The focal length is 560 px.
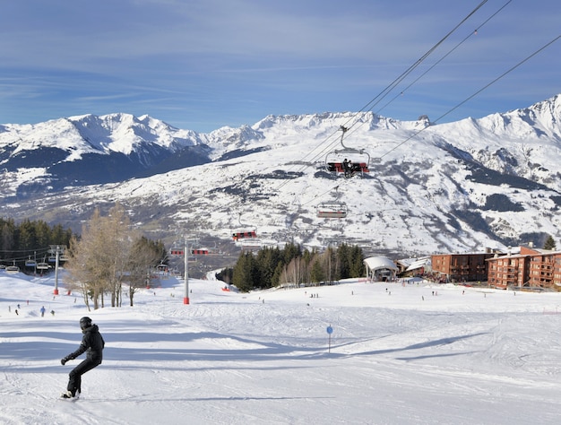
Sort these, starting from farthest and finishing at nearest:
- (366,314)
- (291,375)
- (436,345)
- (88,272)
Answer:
(88,272), (366,314), (436,345), (291,375)

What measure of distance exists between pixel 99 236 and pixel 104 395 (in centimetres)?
3886

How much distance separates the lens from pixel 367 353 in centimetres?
2464

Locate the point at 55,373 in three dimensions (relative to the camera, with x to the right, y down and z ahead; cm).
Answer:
(-593, 423, 1480)

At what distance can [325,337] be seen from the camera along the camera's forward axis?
2939 cm

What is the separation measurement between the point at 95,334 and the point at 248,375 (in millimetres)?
6383

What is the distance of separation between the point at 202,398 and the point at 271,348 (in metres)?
12.2

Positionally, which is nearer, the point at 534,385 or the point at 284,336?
the point at 534,385

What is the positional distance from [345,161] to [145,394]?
53.3 feet

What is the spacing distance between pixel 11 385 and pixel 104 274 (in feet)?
122

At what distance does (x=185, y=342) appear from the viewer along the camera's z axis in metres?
23.0

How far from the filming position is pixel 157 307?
39438 millimetres

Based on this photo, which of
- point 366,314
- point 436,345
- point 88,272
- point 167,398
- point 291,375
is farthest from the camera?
point 88,272

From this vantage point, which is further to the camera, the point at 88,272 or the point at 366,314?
the point at 88,272

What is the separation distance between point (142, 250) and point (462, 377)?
4067 centimetres

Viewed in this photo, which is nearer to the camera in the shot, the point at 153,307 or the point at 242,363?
the point at 242,363

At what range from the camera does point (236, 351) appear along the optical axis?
73.2 feet

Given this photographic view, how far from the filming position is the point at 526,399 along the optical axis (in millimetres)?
15047

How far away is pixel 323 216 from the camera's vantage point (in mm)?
36750

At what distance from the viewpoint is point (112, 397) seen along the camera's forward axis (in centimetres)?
1186

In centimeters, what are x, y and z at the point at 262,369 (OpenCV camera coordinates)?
(-59, 504, 1803)

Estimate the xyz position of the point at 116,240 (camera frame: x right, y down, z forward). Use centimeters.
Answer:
(-1428, 246, 4909)

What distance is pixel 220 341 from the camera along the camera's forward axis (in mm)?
24297
